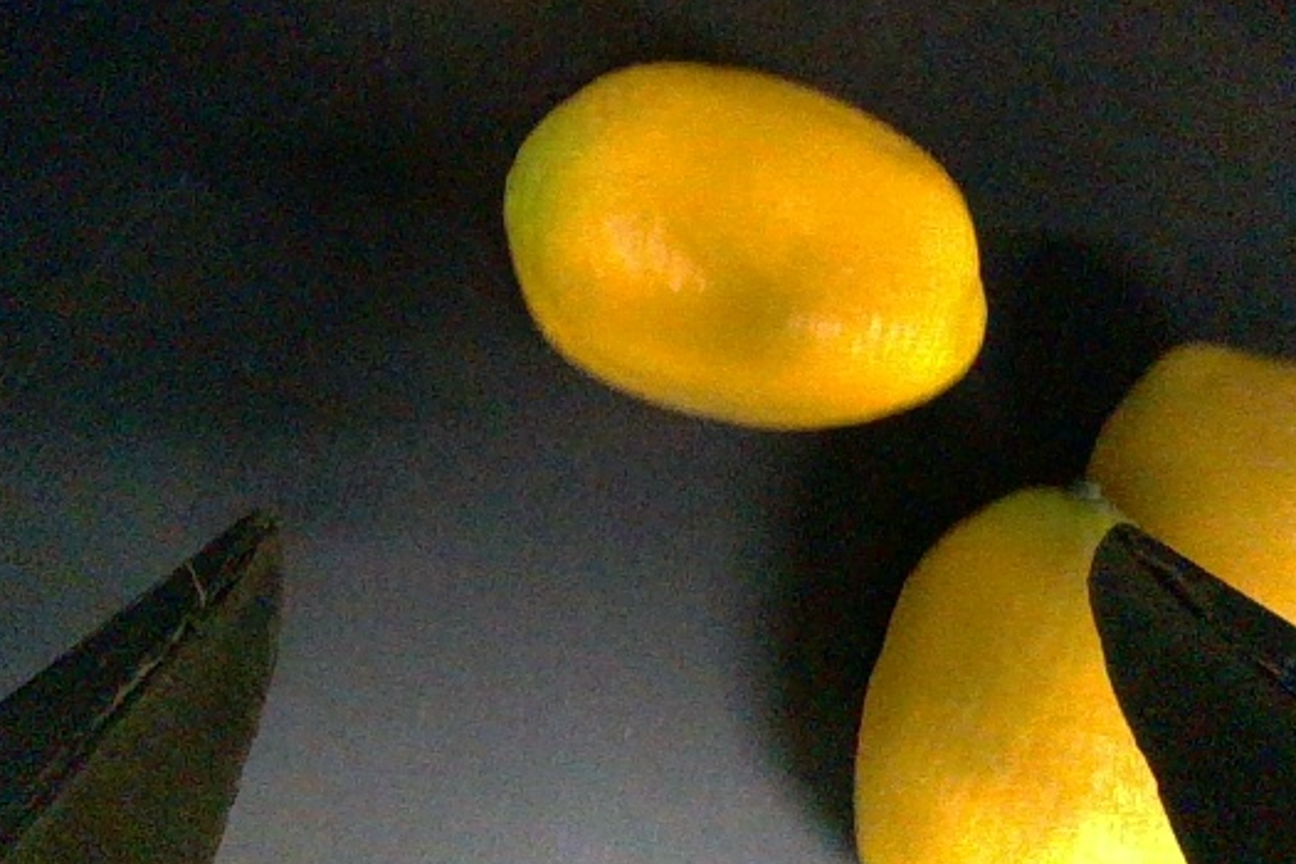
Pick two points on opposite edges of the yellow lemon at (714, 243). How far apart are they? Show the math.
Real size ≈ 7.7 cm
Endpoints: (504, 208), (984, 288)
Size in pixels = √((984 − 504)² + (288 − 208)²) = 487 px
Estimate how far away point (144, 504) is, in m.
0.154
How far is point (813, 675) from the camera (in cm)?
18.2
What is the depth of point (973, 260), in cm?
15.4
